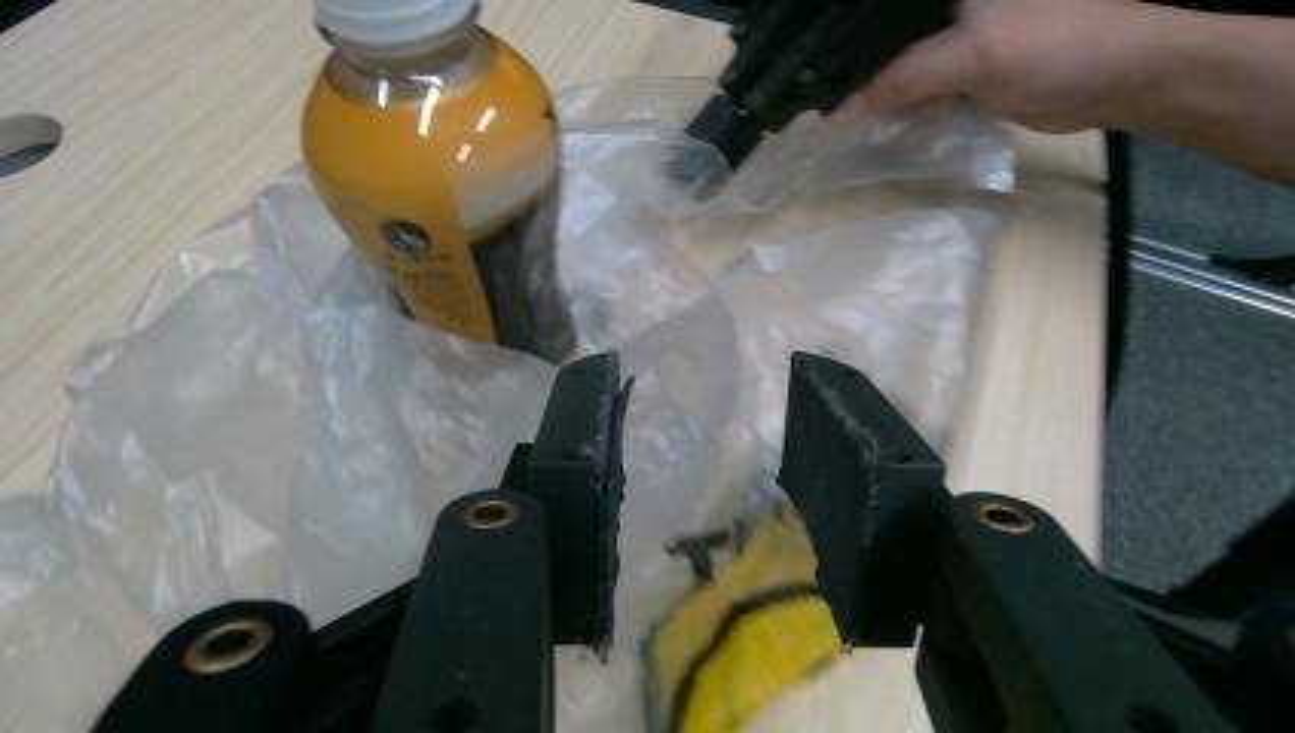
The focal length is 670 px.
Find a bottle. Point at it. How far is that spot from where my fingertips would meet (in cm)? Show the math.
Where the fingertips would meet: pixel (704, 410), depth ≈ 11.4 cm
Bottle: pixel (429, 126), depth ≈ 13.5 cm
Forward = object depth - fingertip depth = 13.5 - 11.4 = 2.1 cm
Right of the fingertips ≈ -5.4 cm
Down from the fingertips ≈ -5.6 cm
Total distance = sqrt(forward^2 + right^2 + down^2) = sqrt(2.1^2 + (-5.4)^2 + (-5.6)^2) = 8.1 cm
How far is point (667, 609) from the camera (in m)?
0.207
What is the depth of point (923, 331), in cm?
22.8
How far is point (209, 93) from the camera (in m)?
0.355
